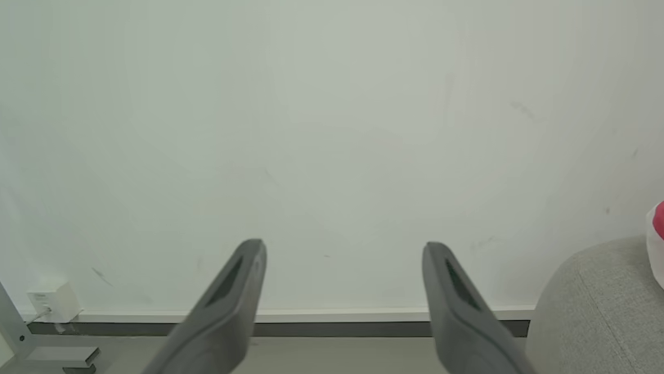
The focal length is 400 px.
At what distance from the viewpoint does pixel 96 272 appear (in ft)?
2.983

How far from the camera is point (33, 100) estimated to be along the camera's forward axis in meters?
0.774

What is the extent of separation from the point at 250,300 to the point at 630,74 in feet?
2.113

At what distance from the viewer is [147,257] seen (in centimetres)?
85.7

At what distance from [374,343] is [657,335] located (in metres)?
0.578

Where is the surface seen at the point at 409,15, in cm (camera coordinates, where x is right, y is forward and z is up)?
(10.8, 58.0, 24.0)

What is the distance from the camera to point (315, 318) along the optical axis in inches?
31.67

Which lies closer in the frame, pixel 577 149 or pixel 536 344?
pixel 536 344

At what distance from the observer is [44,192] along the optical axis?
85.3 centimetres

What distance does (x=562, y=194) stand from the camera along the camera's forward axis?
615 mm

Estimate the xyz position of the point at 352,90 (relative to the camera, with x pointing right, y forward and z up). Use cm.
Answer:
(3.1, 63.4, 14.8)

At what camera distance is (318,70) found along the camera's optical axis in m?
0.637

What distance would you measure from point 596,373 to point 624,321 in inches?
1.91

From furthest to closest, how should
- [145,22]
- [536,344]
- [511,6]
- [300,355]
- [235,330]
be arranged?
[300,355]
[145,22]
[511,6]
[536,344]
[235,330]

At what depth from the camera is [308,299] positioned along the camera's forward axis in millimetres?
805

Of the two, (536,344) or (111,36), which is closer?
(536,344)

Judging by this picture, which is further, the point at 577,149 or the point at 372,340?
the point at 372,340

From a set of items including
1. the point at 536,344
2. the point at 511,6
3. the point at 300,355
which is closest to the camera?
the point at 536,344

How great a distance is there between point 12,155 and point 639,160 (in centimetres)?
114.3

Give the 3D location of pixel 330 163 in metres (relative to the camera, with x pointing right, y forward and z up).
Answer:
(-0.004, 0.685, 0.039)

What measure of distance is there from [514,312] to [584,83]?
401mm

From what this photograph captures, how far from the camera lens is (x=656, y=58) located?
20.60 inches

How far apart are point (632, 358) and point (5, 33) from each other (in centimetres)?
101.1
